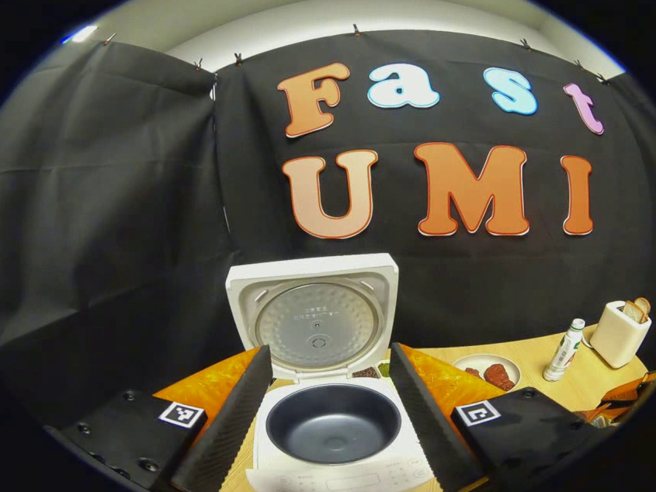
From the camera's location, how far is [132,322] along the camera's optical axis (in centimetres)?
50.1

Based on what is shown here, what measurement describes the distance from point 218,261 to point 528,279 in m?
1.103

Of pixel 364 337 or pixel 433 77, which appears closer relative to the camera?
pixel 364 337

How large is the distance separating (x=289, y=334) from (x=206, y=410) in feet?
1.002

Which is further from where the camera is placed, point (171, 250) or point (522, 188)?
point (171, 250)

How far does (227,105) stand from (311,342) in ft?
3.647

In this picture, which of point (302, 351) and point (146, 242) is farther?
point (146, 242)

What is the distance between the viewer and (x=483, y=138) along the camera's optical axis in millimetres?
572

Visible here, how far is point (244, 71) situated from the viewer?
0.824 meters

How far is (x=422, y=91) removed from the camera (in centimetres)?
60.8

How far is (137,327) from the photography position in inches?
20.15

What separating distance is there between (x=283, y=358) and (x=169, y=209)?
63.5 cm

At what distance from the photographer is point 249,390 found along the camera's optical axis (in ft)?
0.321

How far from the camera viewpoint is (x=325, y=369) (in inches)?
15.62

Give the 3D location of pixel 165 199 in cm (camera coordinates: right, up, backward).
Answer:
(-52.0, 17.3, -66.0)

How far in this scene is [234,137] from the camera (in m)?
0.893

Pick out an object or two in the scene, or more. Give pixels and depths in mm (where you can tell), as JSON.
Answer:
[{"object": "dark inner pot", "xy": [334, 424], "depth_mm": 350}, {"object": "toaster", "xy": [618, 323]}, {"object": "bottle", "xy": [567, 353]}]

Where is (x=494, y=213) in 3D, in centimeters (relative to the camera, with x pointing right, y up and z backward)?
(48.6, 10.9, -60.4)
